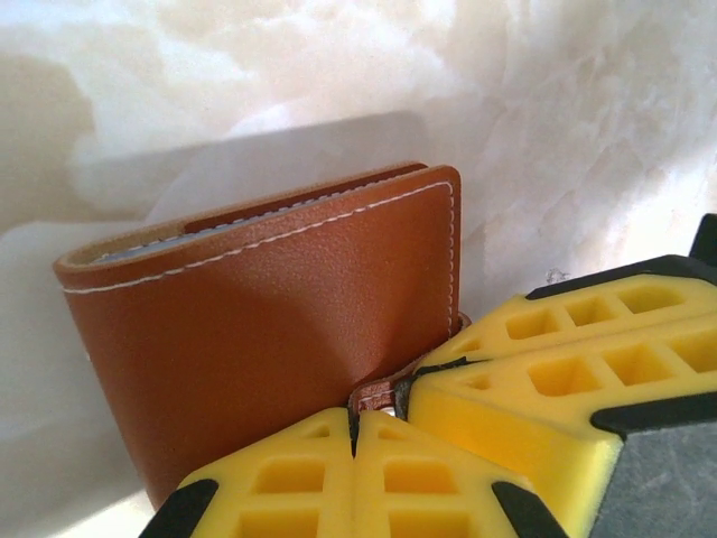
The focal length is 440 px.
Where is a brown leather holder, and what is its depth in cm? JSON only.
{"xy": [235, 322], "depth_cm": 7.1}
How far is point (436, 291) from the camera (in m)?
0.10
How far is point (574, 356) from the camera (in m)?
0.08
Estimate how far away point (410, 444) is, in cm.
7.4
